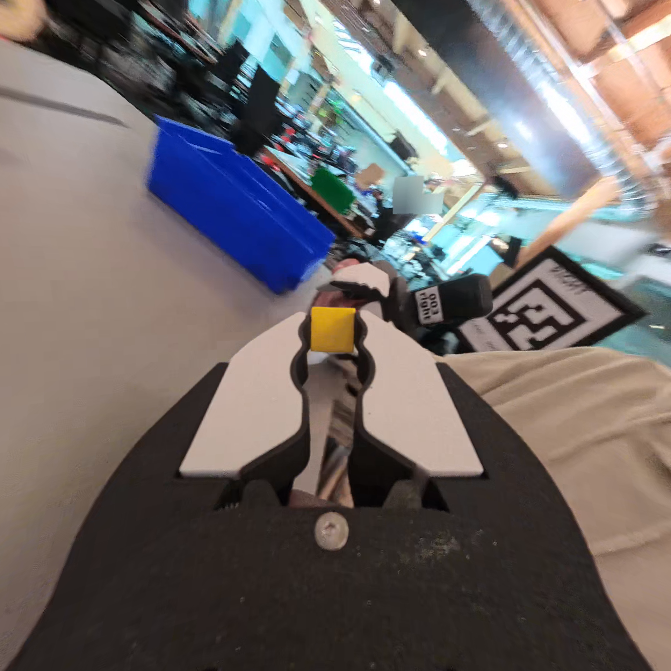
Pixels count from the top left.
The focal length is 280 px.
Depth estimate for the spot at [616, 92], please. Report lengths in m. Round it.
Estimated at 3.02 meters.
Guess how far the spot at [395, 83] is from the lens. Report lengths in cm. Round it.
Roughly 496 centimeters.
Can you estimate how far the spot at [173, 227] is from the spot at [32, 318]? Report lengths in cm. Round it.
Roughly 25 centimeters in a straight line.
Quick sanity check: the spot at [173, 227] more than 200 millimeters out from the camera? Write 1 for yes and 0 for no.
1
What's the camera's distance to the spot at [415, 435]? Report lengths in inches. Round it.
It's about 3 inches away.
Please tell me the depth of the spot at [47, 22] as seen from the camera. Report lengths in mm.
Depth: 2211 millimeters.
